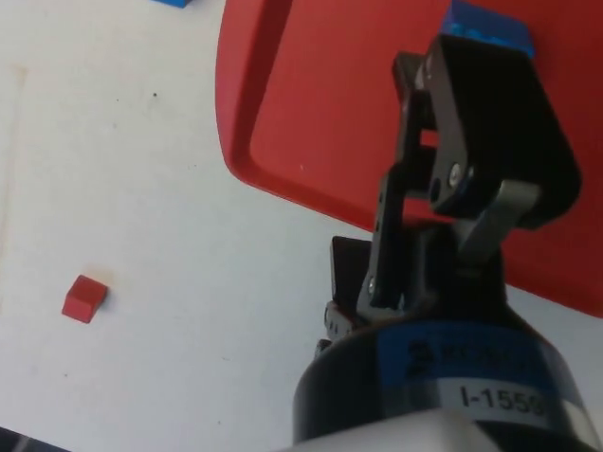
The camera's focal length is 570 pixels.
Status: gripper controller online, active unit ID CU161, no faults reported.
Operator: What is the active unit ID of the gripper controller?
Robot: The active unit ID is CU161.
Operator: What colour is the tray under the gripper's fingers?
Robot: Red
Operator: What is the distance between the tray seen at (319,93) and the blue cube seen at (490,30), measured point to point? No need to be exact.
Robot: 0.13 m.
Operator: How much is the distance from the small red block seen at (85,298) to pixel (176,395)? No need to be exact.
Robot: 0.18 m.
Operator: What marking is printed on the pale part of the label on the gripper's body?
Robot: It has dark printed characters that read "I-1559".
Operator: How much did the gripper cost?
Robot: I can't tell the gripper's price from a photo.
